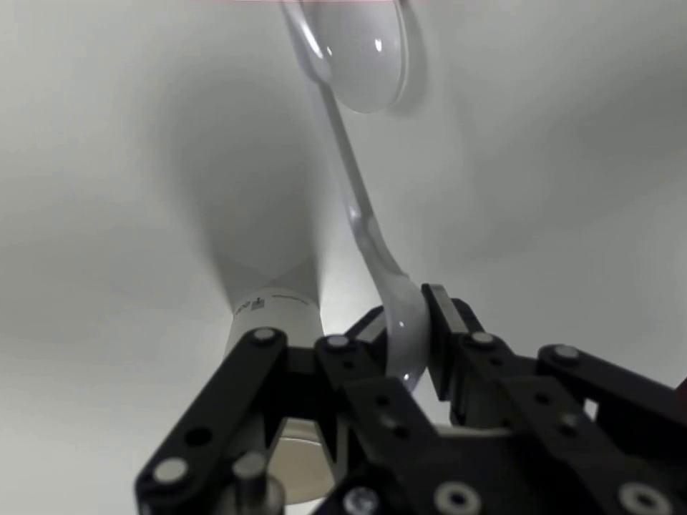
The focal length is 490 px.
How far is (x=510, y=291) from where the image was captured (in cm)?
31.0

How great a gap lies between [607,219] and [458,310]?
6.59 inches

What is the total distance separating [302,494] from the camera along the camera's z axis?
264 mm

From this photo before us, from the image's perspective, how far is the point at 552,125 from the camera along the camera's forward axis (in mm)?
232

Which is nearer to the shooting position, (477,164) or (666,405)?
(666,405)

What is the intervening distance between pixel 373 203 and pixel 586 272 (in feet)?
0.475

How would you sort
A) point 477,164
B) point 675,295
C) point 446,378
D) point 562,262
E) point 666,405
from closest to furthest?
point 666,405, point 446,378, point 477,164, point 562,262, point 675,295

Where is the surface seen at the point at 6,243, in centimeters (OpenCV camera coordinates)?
(-17.9, -0.7, 25.2)

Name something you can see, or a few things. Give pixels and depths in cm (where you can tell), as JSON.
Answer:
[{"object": "pale paper cup", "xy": [281, 312], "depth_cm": 27.8}, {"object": "white plastic spoon", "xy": [362, 214]}]

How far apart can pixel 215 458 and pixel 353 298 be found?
0.221m

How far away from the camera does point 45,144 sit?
8.50 inches

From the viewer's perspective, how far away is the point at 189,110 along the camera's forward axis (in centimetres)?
21.1

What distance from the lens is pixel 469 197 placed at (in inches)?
10.09

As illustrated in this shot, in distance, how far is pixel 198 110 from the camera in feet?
0.694

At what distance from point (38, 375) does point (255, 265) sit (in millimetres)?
190

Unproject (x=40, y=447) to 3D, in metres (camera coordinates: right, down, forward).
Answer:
(-0.255, 0.160, 0.401)

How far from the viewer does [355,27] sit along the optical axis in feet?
0.586

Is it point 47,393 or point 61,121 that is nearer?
point 61,121
